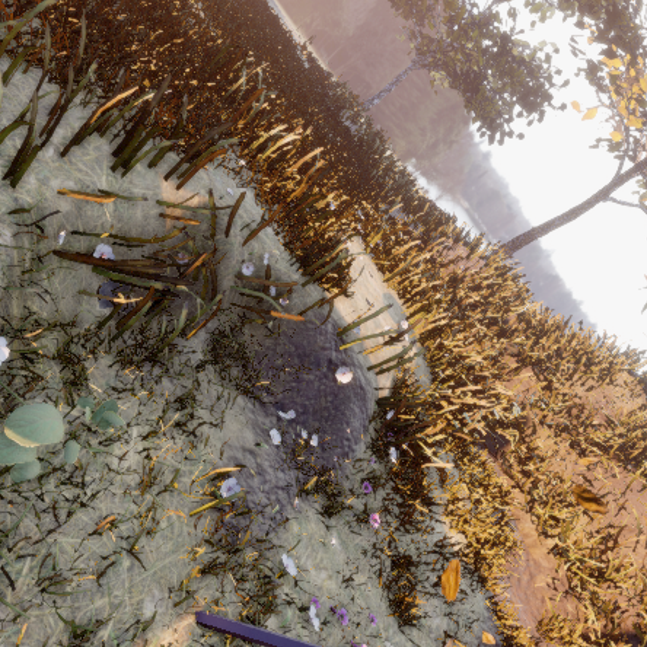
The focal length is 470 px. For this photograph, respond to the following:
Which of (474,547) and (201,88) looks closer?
(201,88)

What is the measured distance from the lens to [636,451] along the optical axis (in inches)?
593

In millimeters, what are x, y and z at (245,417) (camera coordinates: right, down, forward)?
(-1141, 1363, 6566)

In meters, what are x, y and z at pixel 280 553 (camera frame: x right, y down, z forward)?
(-0.55, 2.85, 5.63)

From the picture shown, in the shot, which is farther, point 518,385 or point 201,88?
point 518,385

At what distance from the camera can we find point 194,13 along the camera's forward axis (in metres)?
12.0

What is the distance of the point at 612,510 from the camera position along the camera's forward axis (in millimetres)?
13965

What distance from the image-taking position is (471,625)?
791cm

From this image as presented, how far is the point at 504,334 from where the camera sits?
702 inches

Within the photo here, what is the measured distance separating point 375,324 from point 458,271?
923 centimetres

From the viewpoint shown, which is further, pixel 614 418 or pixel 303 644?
pixel 614 418

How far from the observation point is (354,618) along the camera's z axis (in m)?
6.07

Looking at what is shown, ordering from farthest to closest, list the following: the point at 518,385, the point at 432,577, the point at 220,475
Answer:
1. the point at 518,385
2. the point at 432,577
3. the point at 220,475

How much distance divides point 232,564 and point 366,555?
9.67ft

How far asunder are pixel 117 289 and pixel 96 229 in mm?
902

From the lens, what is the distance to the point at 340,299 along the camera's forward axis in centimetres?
929

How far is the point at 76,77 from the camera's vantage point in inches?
231

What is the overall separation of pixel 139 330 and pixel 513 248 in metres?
36.1

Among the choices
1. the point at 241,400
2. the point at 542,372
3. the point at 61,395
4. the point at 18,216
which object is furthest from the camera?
the point at 542,372

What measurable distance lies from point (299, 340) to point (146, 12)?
22.0 ft

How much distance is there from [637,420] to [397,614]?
14.2m

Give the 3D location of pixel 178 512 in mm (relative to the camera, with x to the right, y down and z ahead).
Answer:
(-1497, 1942, 4574)

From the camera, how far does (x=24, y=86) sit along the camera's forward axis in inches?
193
